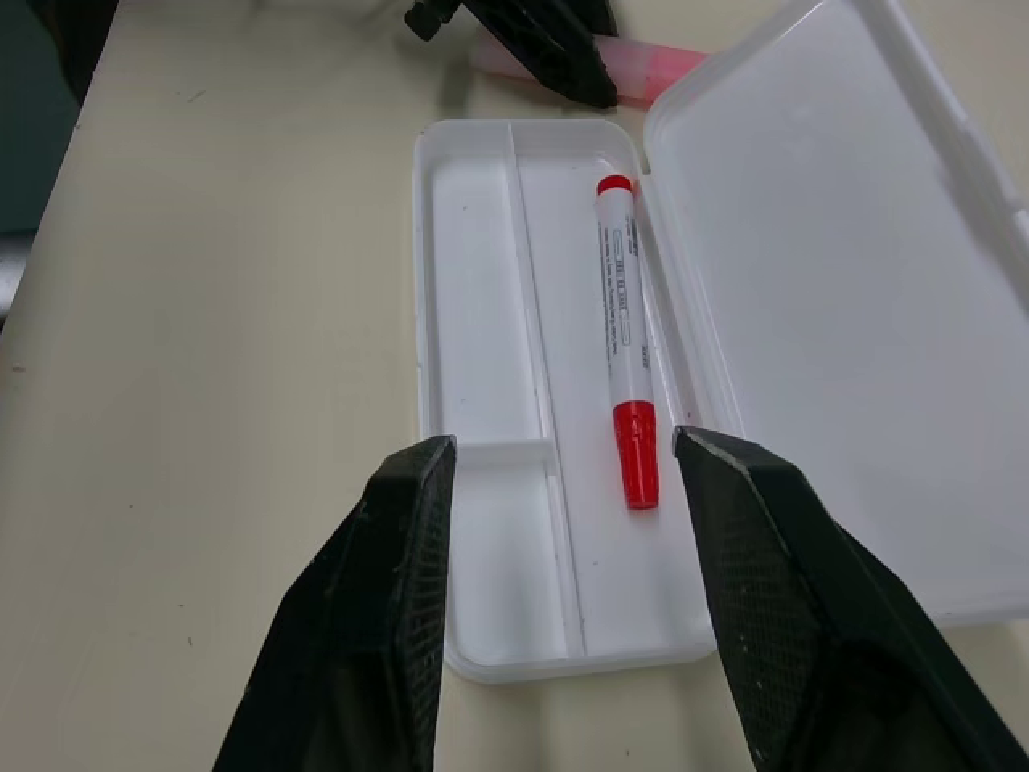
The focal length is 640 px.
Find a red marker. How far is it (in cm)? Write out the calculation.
Position in the image: (619, 242)
Opposite edges: (606, 344), (647, 340)
Span in pixels = √((647 − 606)² + (344 − 340)²) = 41 px
True span ≈ 1.4 cm
Depth = focal length × true span / span in pixels = 640 × 1.4 / 41 = 21.9 cm
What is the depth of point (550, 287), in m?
0.229
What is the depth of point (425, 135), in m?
0.250
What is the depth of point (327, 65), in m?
0.271
